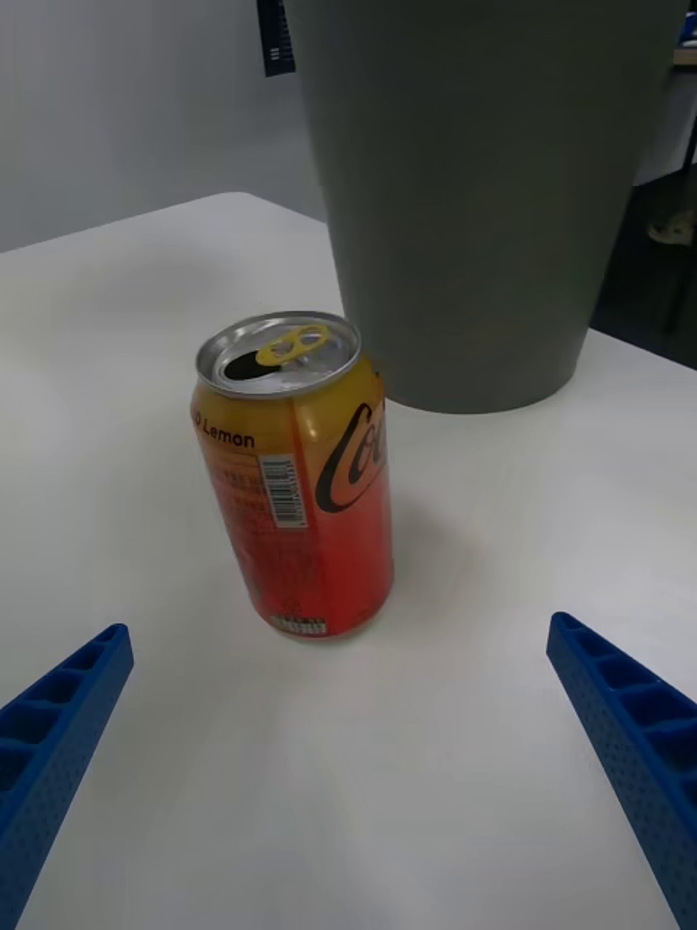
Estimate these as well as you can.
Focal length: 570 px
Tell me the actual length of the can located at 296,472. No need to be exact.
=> Roughly 0.13 m at its longest.
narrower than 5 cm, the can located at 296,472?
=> nope
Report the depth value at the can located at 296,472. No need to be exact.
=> It's about 0.18 m away.
